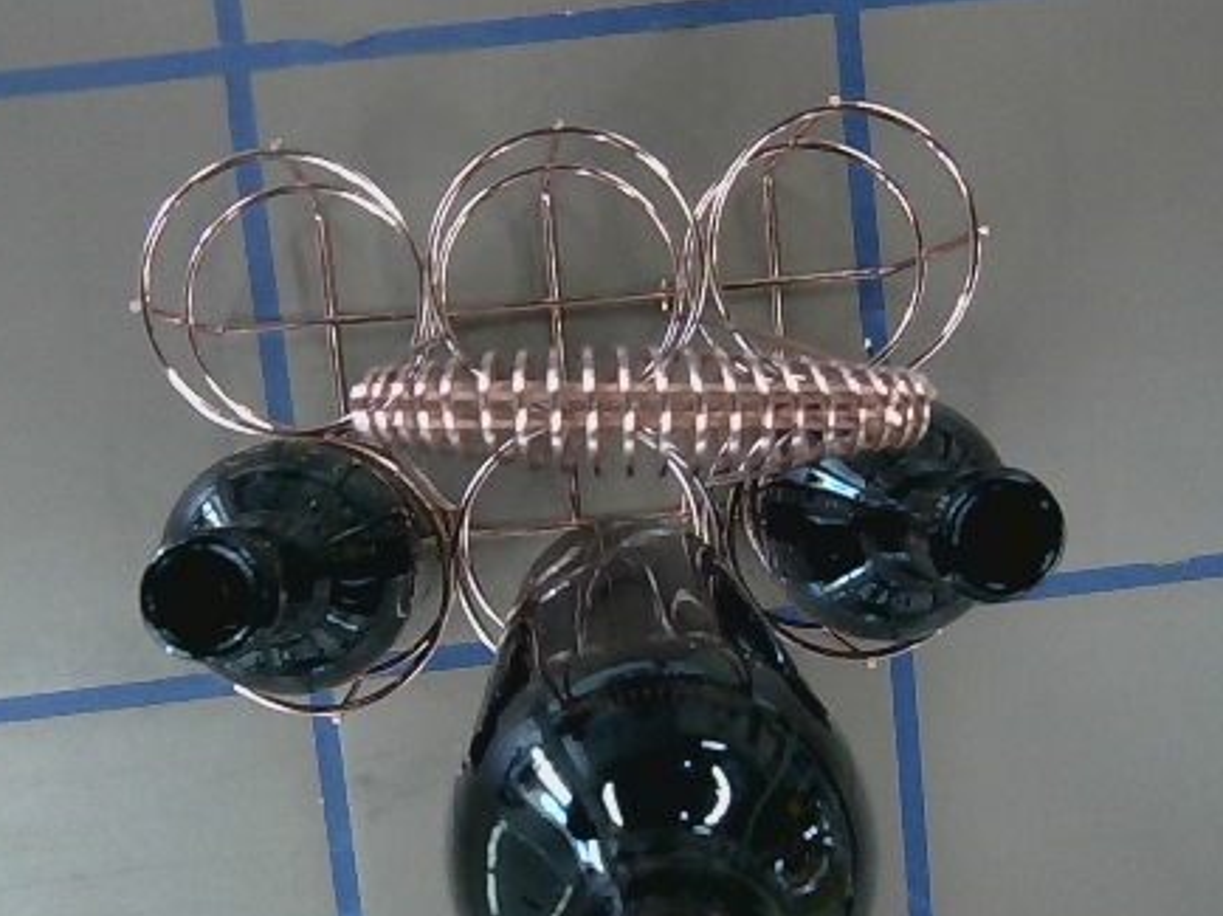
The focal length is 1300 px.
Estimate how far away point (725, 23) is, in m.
0.51
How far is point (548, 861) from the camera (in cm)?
19.0
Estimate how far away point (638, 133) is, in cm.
50.8
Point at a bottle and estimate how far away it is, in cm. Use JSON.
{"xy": [277, 582], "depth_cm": 27.4}
